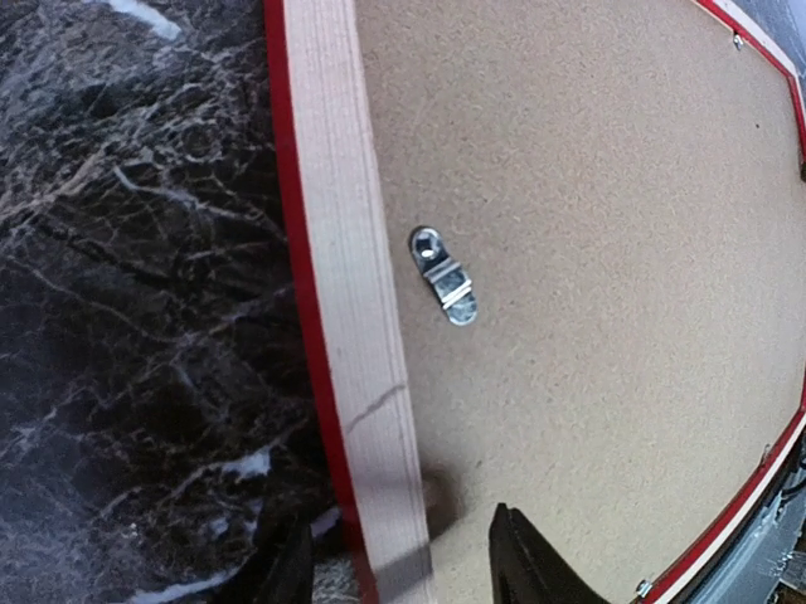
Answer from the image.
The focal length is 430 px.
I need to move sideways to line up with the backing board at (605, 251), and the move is 6.5 centimeters right.
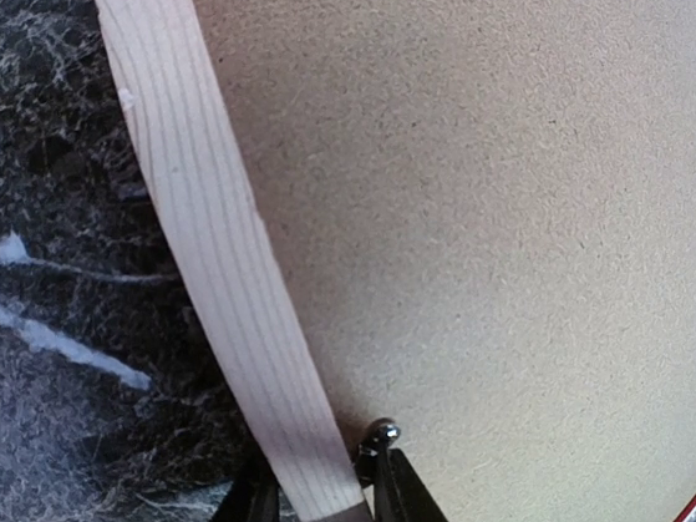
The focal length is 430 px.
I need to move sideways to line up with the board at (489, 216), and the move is 3.9 centimeters right.
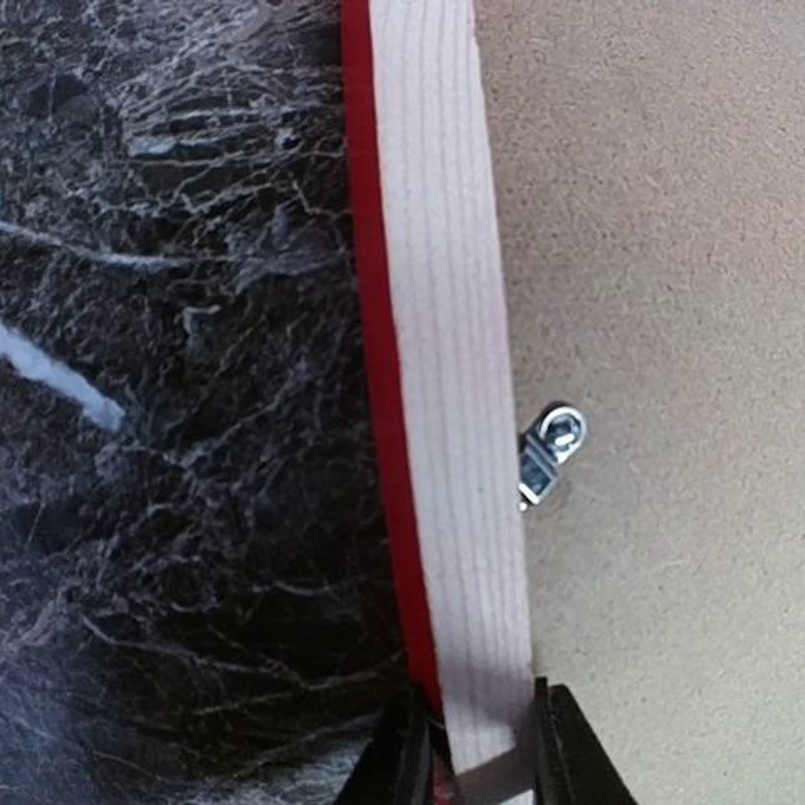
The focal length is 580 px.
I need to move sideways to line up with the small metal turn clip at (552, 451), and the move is 1.1 centimeters right.
